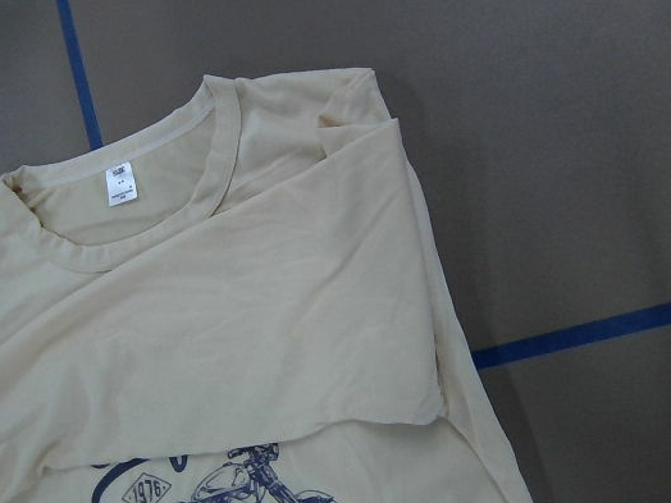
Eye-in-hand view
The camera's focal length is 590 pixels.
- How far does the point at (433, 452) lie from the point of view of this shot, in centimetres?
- 31.3 cm
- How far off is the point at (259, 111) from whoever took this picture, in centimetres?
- 35.0 cm
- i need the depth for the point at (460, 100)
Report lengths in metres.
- 0.316 m
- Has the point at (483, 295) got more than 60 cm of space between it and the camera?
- No
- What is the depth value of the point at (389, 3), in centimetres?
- 32.9 cm
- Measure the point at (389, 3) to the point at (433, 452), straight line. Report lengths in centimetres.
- 24.6 cm
